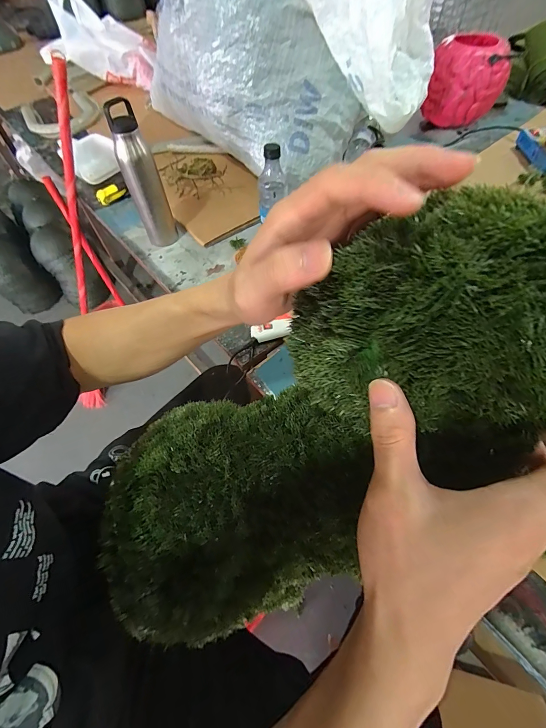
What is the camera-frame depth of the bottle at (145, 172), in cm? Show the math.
Opposite edges: (112, 98), (167, 246)
Actual span parallel to the image plane ≈ 29.3 cm
Span in pixels = sqrt((167 - 112)^2 + (246 - 98)^2) = 158 px
Focal length ≈ 330 px
Distance = focal length * actual span / span in pixels = 330 * 29.3 / 158 = 61.2 cm
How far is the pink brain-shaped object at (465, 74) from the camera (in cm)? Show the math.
Opposite edges: (464, 32), (464, 127)
Actual span parallel to the image plane ≈ 24.8 cm
Span in pixels = 127 - 32 = 95 px
Distance = focal length * actual span / span in pixels = 330 * 24.8 / 95 = 86.1 cm
